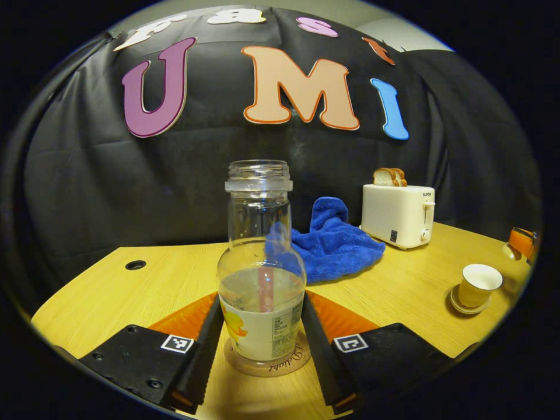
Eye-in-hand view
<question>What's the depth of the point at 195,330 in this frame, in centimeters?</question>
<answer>7.4</answer>
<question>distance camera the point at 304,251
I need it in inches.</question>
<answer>12.9</answer>
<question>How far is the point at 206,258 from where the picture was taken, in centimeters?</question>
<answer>34.8</answer>
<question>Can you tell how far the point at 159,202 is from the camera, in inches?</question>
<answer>14.9</answer>
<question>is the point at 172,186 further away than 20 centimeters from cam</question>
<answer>yes</answer>
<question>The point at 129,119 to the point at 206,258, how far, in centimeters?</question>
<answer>44.3</answer>
